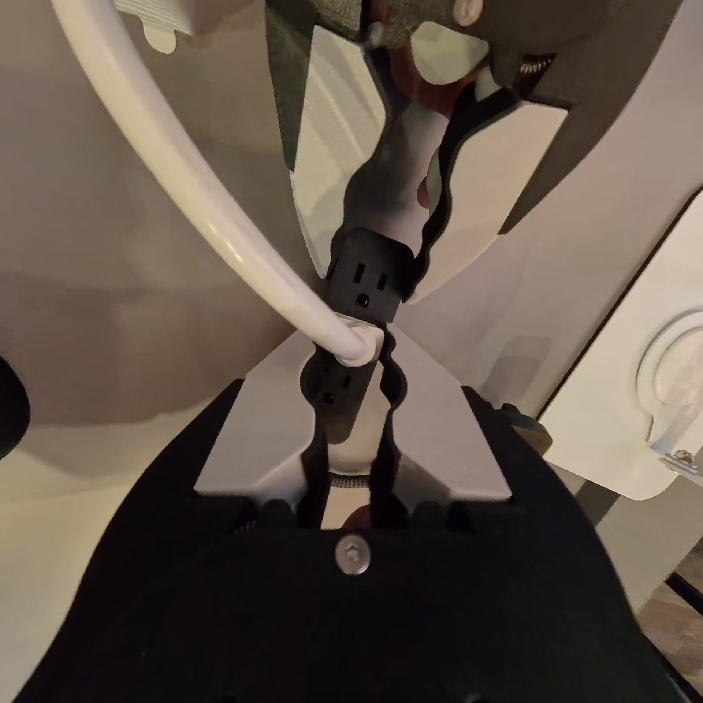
1. Please tell me the depth of the surface at column 467, row 345 as seen from the camera.
199 mm
2. How far is the surface at column 597, row 473 from where the picture was taken?
247 mm
3. depth of the surface at column 662, row 304
210 mm
4. How far away does the surface at column 559, row 148 sit from the point where this was shot?
90 mm
5. Please tell me the depth of the surface at column 647, row 587 as seen from the camera.
311 mm
